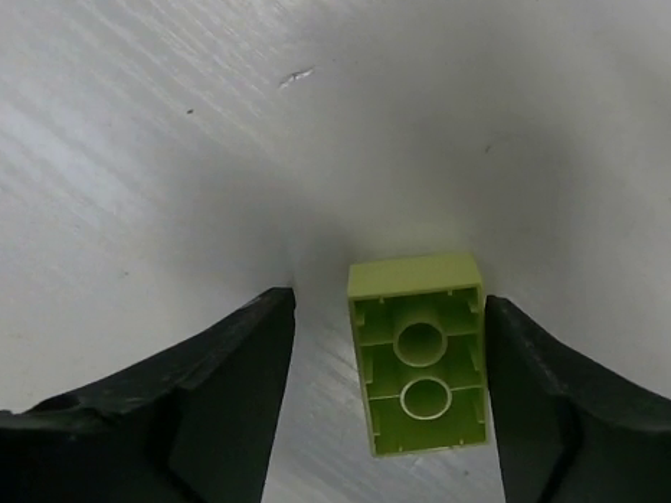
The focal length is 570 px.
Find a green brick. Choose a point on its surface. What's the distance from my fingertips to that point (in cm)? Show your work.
Where the fingertips would meet: at (384, 306), depth ≈ 14.9 cm
Green brick: at (415, 306), depth ≈ 13.7 cm
Ahead = object depth - fingertip depth = 13.7 - 14.9 = -1.2 cm
Right of the fingertips ≈ 0.8 cm
Down from the fingertips ≈ -0.1 cm
Total distance = sqrt(ahead^2 + right^2 + down^2) = sqrt((-1.2)^2 + 0.8^2 + (-0.1)^2) = 1.4 cm
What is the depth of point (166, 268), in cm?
15.0
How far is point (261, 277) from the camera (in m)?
0.152
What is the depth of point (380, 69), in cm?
13.6
